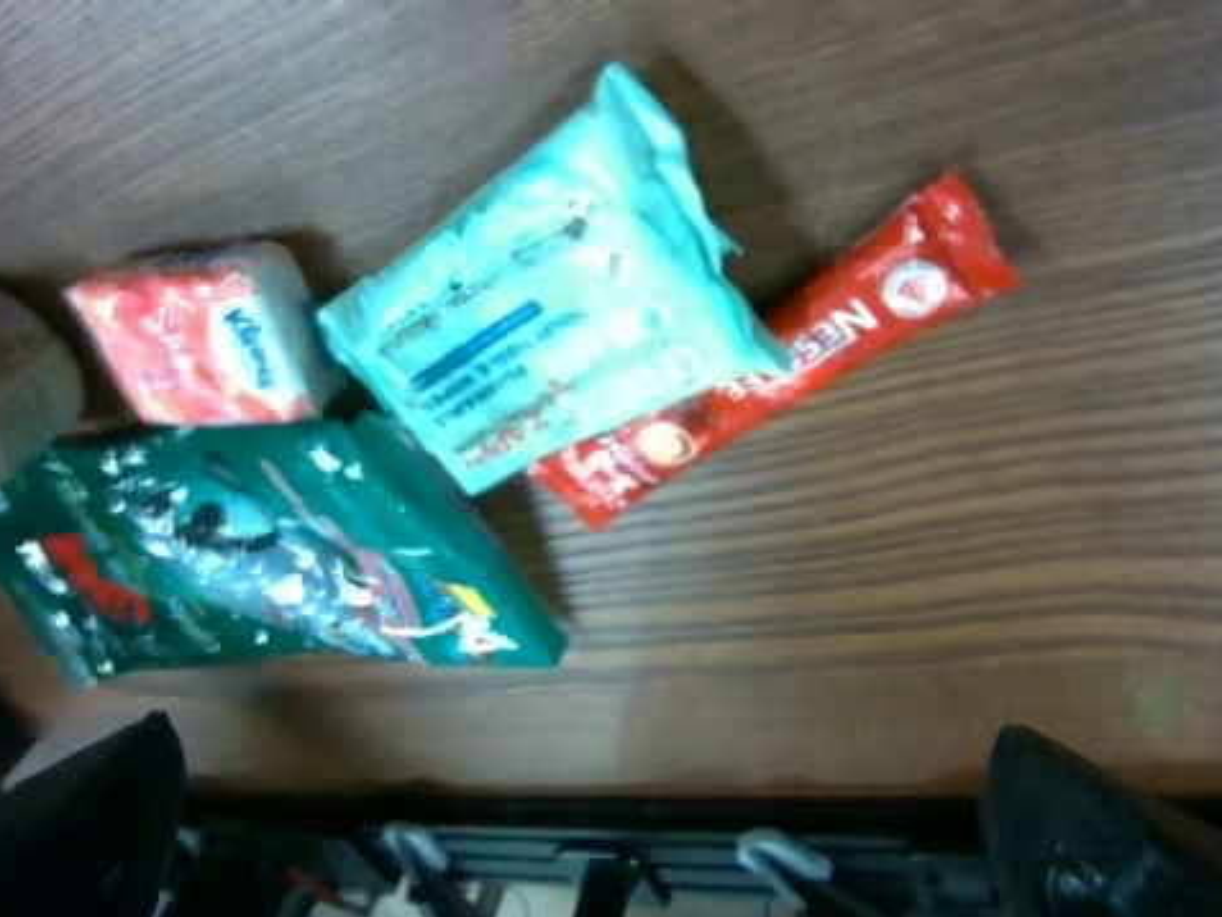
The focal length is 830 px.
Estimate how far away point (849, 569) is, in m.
0.28
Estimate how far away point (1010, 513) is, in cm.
25.3
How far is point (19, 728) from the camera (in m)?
0.55
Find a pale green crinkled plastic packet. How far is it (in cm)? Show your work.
Pixel: (557, 316)
Endpoints: (472, 199), (653, 412)
Size in pixels = √((653 − 472)² + (412 − 199)²) = 280 px
Actual size ≈ 7.3 cm
Distance = focal length × actual size / size in pixels = 830 × 7.3 / 280 = 21.6 cm
